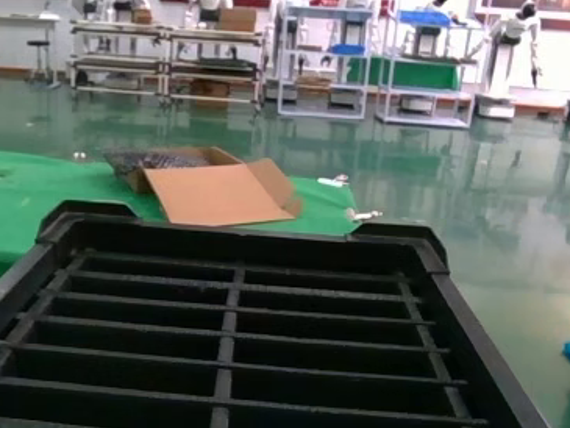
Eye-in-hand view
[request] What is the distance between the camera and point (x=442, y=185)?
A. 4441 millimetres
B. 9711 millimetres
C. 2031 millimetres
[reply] A.
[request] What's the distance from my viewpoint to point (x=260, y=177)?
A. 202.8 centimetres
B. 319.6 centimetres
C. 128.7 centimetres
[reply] C.
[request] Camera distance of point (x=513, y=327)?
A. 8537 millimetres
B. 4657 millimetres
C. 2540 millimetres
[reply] C.
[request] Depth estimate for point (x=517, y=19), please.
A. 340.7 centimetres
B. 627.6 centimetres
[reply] B.
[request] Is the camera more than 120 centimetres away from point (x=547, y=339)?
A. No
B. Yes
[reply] B.
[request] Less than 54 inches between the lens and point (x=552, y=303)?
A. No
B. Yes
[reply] A.
